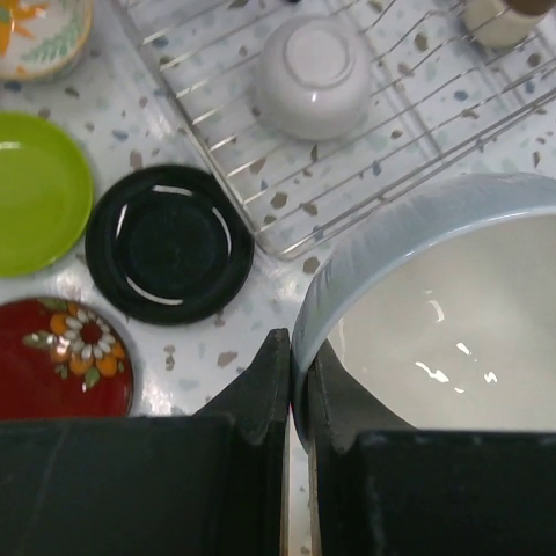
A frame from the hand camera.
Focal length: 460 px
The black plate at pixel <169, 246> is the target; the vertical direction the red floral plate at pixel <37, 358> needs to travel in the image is up.
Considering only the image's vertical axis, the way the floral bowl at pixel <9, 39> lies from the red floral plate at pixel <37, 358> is up.
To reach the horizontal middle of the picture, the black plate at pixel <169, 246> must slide right.
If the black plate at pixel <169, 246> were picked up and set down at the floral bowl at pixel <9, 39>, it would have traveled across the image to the left.
